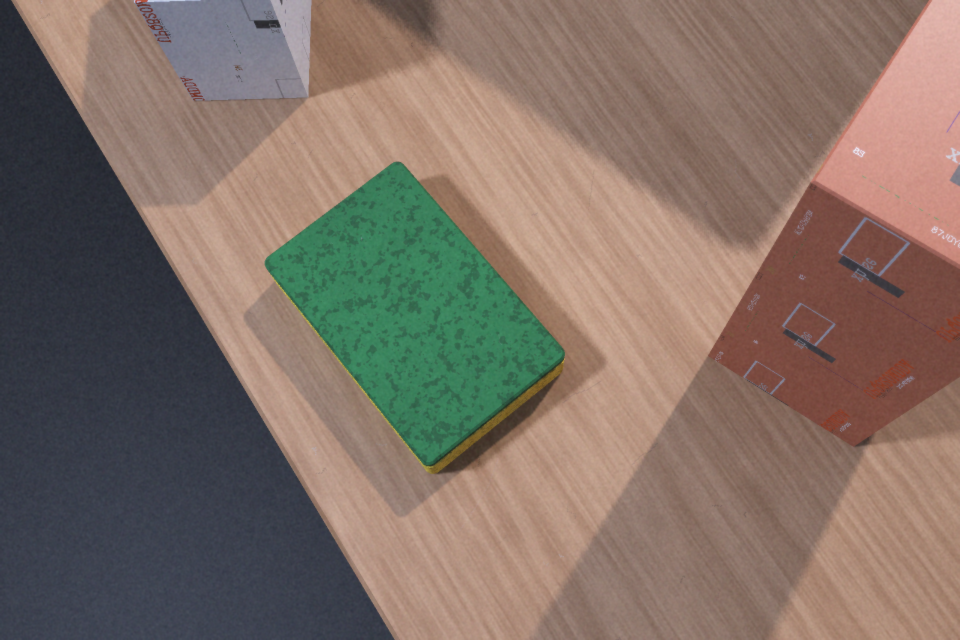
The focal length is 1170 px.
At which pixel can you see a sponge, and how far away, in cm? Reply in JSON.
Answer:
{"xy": [416, 316], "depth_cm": 48.4}

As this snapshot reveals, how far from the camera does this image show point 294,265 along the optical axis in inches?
19.37

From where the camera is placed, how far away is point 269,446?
1.37m

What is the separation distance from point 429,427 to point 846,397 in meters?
0.16

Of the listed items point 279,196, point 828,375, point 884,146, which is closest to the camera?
point 884,146

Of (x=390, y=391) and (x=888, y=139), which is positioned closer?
(x=888, y=139)

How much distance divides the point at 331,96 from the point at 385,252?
0.312 ft

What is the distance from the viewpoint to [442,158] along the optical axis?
20.93 inches

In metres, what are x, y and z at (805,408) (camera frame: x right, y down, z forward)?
(0.134, 0.036, 0.482)

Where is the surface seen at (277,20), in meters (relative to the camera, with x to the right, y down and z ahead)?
(-0.082, -0.122, 0.477)

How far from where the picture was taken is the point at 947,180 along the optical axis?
12.46 inches

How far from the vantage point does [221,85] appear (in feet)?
1.74

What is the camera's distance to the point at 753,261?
51.2 cm

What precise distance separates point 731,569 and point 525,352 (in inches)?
4.79

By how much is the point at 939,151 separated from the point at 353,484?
27.4cm

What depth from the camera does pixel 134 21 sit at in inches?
21.96

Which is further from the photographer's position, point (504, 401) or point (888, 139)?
point (504, 401)

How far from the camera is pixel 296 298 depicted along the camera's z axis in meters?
0.49
